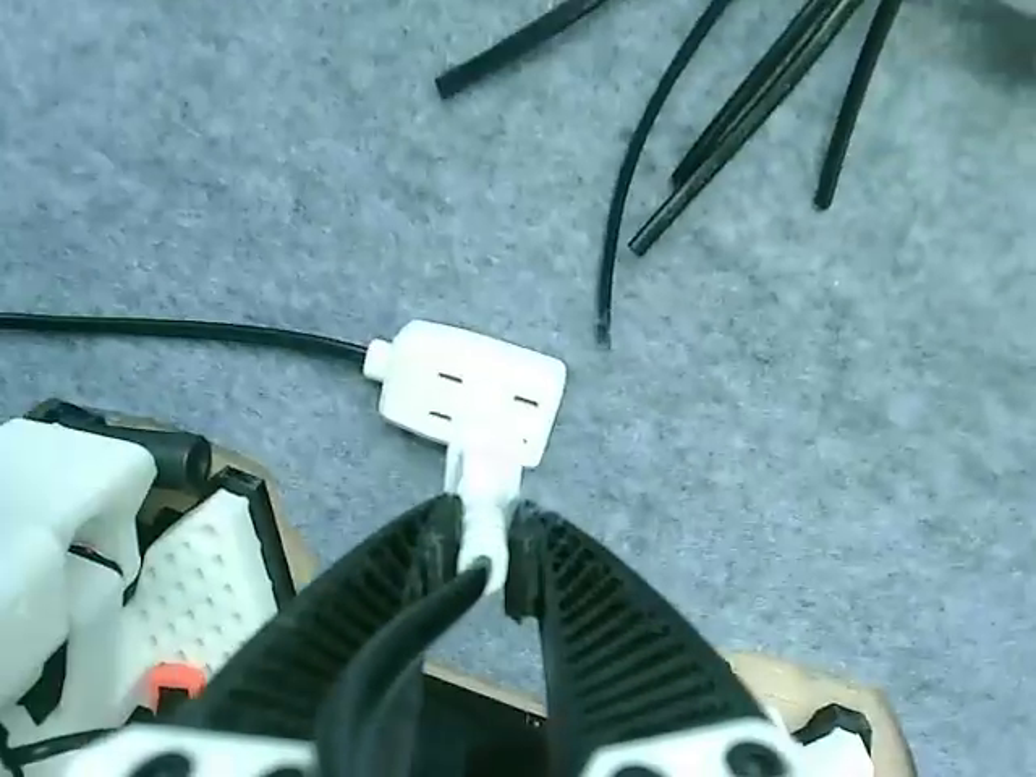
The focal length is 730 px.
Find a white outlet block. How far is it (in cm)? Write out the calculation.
Location: (468, 382)
Edge pixels: (367, 359), (555, 418)
Size in the image = sqrt((555 - 367)^2 + (418 - 359)^2) = 197 px
Physical size ≈ 5.7 cm
Depth = focal length * physical size / size in the image = 730 * 5.7 / 197 = 21.1 cm
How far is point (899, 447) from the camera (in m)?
0.220
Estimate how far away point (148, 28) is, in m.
0.190
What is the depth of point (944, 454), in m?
0.219
